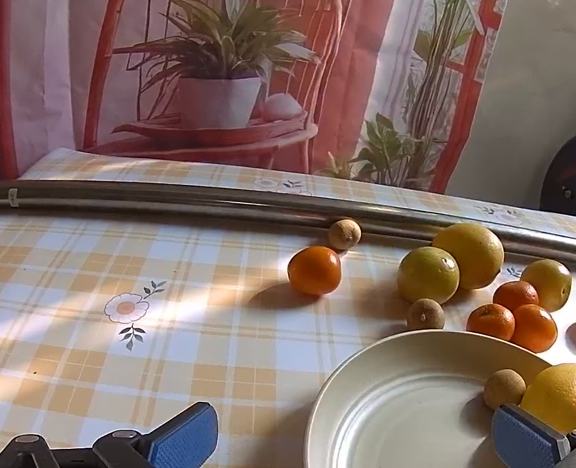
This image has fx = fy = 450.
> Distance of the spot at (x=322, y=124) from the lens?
I'd say 0.831 meters.
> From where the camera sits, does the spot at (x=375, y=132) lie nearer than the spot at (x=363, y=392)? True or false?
false
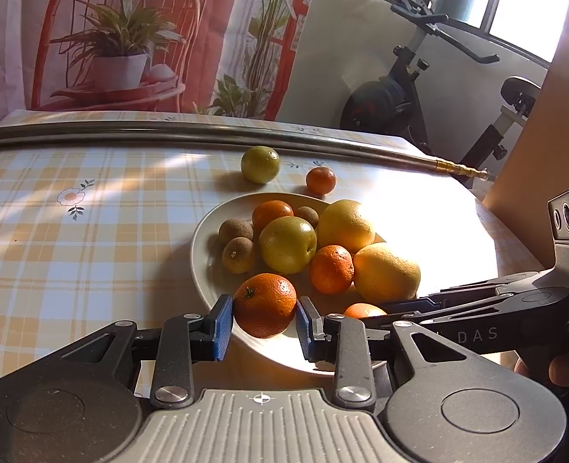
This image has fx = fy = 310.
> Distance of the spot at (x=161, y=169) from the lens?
I'd say 0.343 meters.
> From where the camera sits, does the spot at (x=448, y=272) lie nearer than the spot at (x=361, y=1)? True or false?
true
